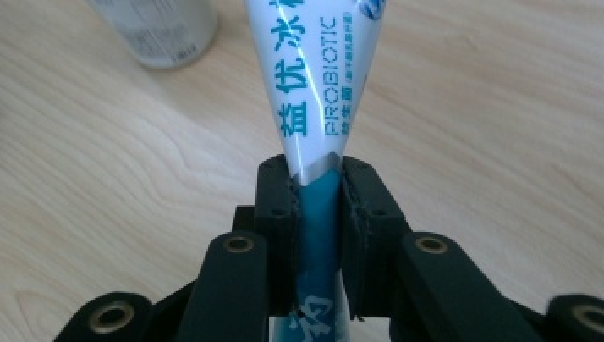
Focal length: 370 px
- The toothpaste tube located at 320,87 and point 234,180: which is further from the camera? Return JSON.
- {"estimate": "point 234,180"}
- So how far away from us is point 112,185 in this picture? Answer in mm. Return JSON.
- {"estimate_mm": 232}
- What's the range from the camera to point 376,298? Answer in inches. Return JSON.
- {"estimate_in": 3.1}
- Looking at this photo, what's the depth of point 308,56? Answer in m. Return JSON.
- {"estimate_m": 0.084}
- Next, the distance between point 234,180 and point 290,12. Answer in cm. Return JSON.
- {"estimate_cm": 15.7}
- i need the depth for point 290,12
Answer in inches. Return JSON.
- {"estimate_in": 3.2}
